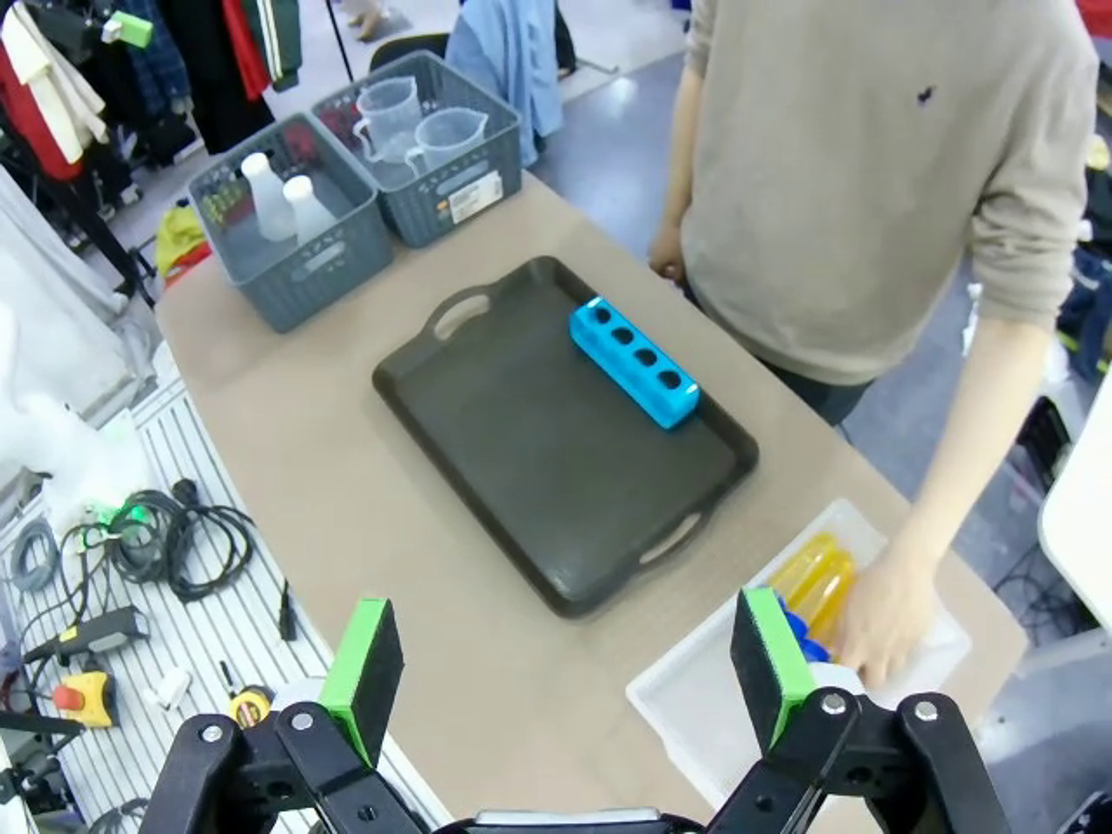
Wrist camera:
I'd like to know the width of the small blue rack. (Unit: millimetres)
roughly 62mm
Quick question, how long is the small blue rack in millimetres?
roughly 176mm
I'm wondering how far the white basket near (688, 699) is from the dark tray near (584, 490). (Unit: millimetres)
roughly 249mm
